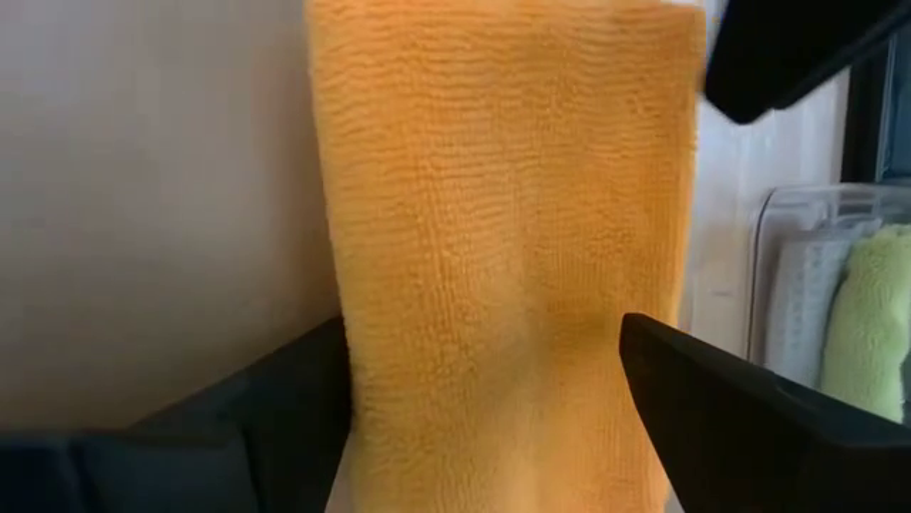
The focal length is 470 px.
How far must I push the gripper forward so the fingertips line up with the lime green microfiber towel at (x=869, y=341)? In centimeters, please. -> around 9.3cm
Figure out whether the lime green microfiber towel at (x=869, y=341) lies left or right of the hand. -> right
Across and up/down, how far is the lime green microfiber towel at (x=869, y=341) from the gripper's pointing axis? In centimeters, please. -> right 18.2cm, then down 5.7cm
